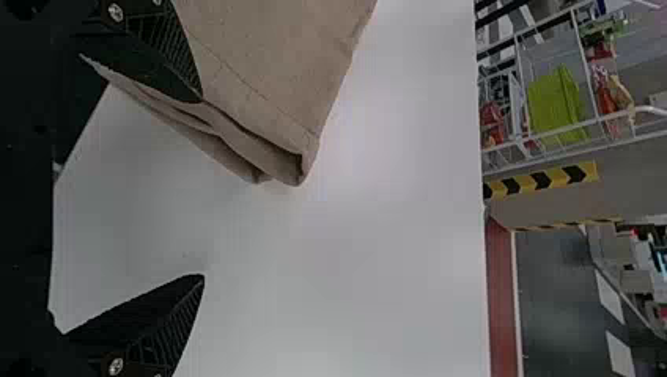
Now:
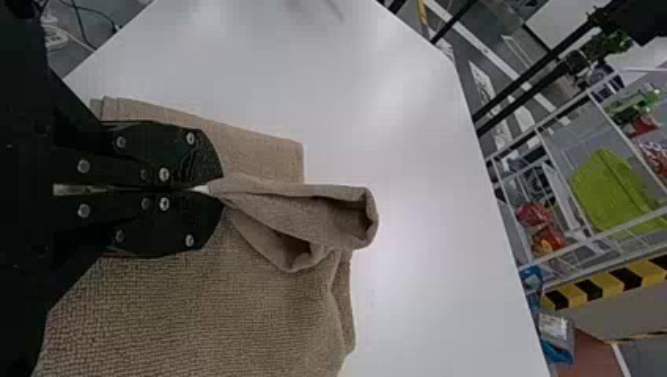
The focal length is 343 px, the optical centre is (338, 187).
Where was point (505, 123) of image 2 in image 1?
[488, 28]
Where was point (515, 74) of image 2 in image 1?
out of view
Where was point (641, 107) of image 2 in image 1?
[607, 34]
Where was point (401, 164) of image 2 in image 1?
[422, 18]
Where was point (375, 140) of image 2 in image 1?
out of view
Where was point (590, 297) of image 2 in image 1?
[509, 192]
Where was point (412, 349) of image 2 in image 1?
[416, 129]
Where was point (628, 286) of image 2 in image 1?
[539, 186]
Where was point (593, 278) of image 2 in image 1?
[516, 177]
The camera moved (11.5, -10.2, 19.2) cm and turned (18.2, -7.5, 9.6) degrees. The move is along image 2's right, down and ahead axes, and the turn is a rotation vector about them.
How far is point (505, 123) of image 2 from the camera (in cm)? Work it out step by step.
Same point in image 1: (488, 28)
Lens distortion: small
Corrected for the turn = (488, 28) rotated by (-18.2, 7.5, -9.6) degrees = (507, 116)
Disparity in y = 116 - 123 = -7 px, too small to triangulate
Depth by eye: about 387.5 cm
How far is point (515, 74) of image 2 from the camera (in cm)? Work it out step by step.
Same point in image 1: out of view, so can't triangulate
Depth by eye: about 568.6 cm
